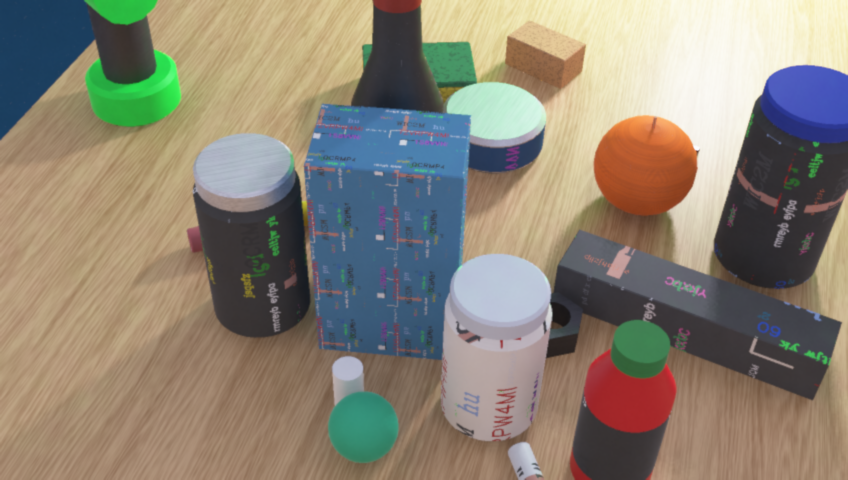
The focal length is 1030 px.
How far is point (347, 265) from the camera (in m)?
0.635
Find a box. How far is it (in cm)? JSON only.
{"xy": [545, 54], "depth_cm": 90.4}
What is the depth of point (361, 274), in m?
0.639
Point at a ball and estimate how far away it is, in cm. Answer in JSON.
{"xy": [363, 427], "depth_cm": 60.2}
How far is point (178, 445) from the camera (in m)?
0.637
